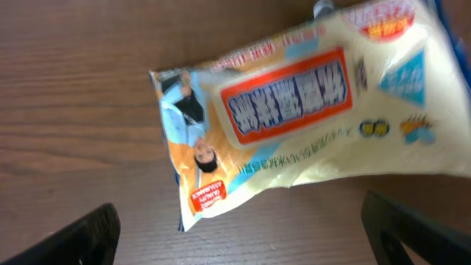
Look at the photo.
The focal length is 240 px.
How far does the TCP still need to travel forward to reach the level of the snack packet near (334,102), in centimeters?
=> The forward offset of the snack packet near (334,102) from the gripper's fingertips along the gripper's pointing direction is 8.1 cm.
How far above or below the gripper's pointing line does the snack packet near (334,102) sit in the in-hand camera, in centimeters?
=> Aligning the fingers with the snack packet near (334,102), as seen in the wrist camera, takes a vertical move of 2.3 cm up.
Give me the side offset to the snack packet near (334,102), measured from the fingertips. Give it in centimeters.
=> Measured left/right from the fingertips, the snack packet near (334,102) sits 6.7 cm right.
